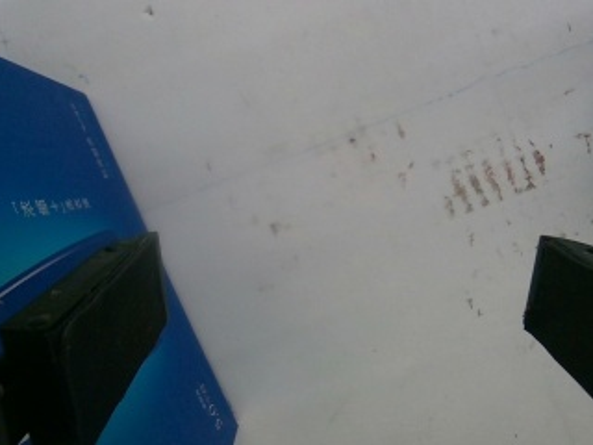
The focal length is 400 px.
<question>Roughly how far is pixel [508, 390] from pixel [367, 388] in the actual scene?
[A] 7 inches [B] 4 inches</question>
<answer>B</answer>
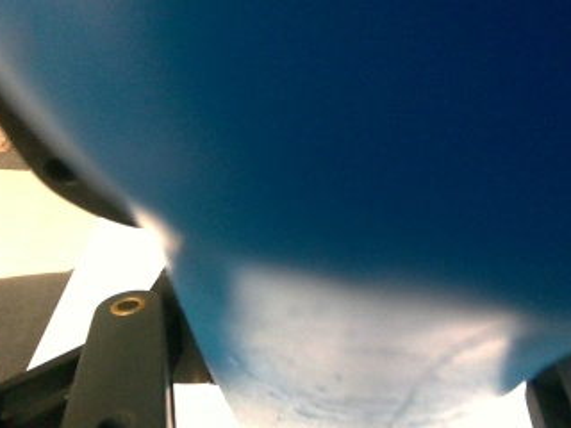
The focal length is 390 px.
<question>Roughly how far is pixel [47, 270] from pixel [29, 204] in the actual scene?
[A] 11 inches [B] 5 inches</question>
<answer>A</answer>
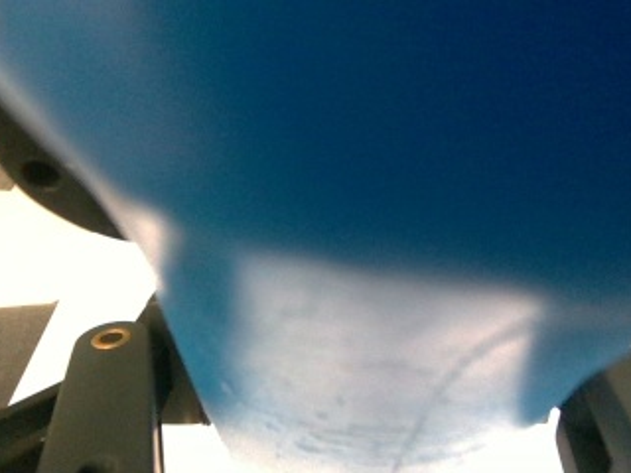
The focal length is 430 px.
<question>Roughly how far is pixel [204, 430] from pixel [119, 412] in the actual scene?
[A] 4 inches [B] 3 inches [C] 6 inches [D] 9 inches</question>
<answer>D</answer>
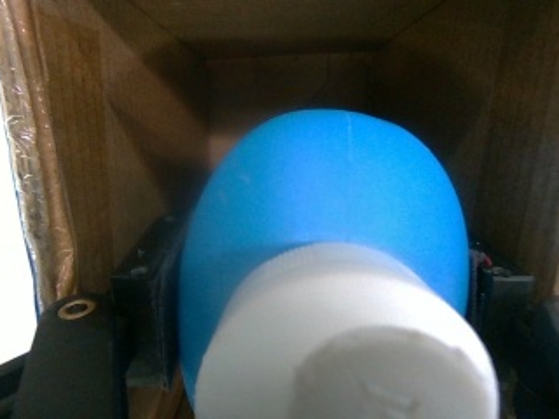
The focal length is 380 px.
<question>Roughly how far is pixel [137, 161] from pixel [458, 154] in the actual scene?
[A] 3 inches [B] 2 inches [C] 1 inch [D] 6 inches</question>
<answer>A</answer>
